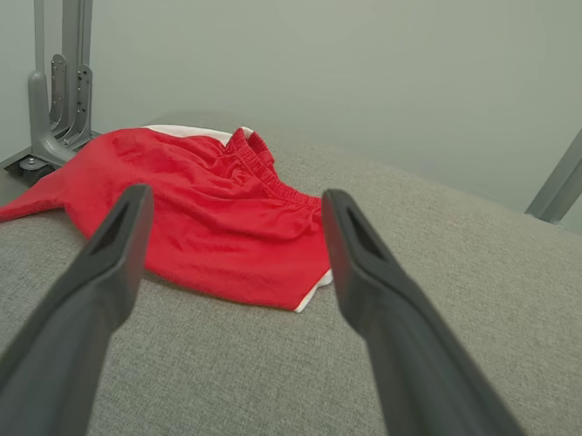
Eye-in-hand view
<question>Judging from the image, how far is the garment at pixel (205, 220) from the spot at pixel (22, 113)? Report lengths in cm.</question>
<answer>58 centimetres</answer>
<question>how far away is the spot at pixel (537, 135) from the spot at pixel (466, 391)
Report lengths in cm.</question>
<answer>80 centimetres</answer>
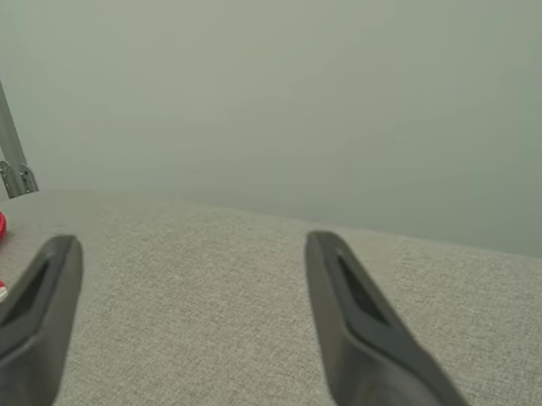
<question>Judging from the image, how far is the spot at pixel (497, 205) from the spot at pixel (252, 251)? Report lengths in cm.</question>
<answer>35 centimetres</answer>
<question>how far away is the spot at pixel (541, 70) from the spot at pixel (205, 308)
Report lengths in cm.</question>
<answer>41 centimetres</answer>
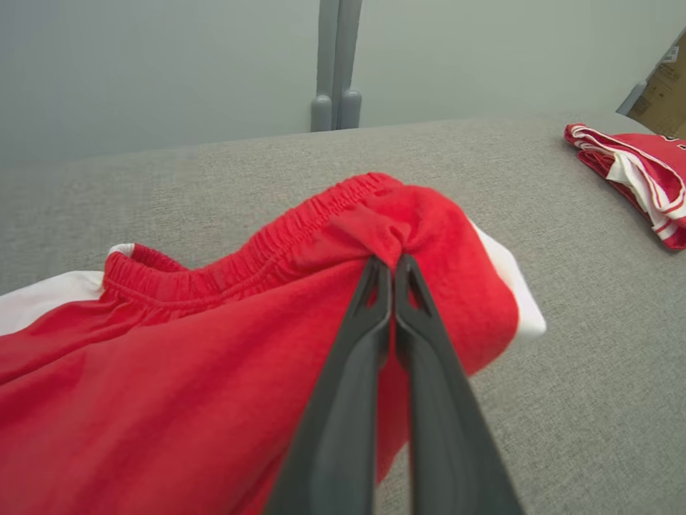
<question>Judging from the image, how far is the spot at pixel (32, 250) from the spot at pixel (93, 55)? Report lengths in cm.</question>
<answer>33 centimetres</answer>
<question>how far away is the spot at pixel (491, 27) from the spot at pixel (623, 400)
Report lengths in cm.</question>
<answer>63 centimetres</answer>
